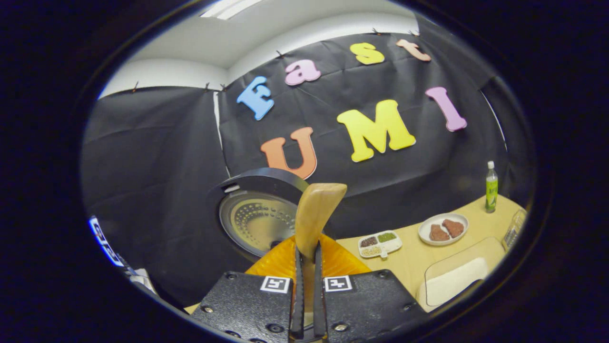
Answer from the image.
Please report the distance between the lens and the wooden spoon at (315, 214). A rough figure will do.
10 cm
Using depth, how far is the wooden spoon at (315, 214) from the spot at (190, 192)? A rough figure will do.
84 cm
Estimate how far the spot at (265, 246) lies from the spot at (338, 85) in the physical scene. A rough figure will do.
88 cm
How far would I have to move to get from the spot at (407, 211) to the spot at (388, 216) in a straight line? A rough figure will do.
11 cm
